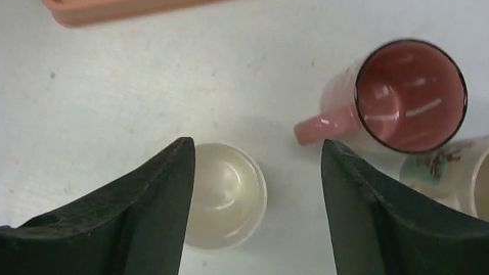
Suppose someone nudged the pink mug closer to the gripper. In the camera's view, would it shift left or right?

left

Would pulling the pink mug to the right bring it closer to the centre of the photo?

no

